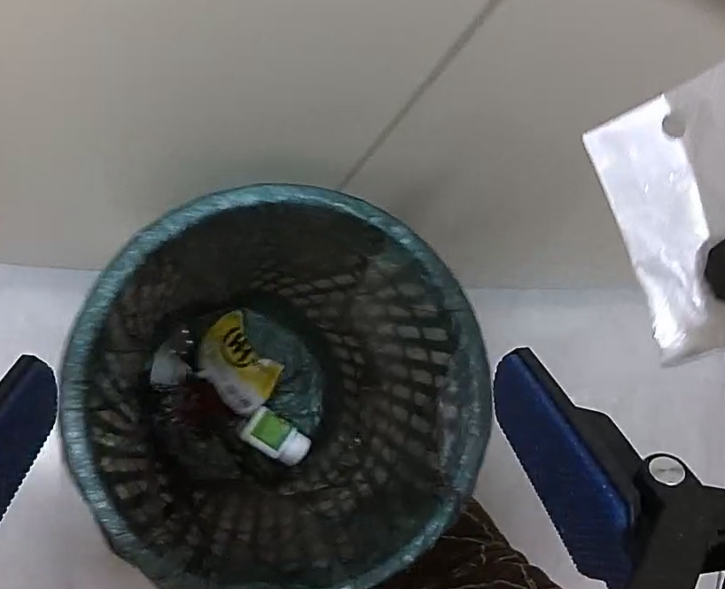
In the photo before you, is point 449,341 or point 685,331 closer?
point 685,331

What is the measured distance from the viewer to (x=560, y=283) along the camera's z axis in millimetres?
886

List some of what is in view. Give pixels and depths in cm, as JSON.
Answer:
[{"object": "yellow wrapper", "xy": [233, 352], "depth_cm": 54.5}, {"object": "small green-and-white bottle", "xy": [273, 435], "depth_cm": 53.1}]

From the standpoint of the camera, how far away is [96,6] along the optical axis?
0.618 feet

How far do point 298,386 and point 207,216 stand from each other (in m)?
0.29

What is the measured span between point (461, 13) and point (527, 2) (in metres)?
0.03

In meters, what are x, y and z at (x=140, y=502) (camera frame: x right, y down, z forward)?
(-0.141, 0.144, 0.325)

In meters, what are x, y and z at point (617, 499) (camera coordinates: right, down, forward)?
(0.040, 0.032, 0.073)

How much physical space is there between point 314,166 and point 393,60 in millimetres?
137

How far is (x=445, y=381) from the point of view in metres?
0.40

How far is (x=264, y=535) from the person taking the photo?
0.40m

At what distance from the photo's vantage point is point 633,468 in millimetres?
78

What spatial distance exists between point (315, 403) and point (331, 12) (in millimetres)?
430

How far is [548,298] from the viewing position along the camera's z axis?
997 millimetres

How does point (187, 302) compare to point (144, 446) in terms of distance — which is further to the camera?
point (187, 302)

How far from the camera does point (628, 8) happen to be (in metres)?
0.21

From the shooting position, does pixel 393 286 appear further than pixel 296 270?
No

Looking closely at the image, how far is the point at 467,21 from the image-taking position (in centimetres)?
22.5
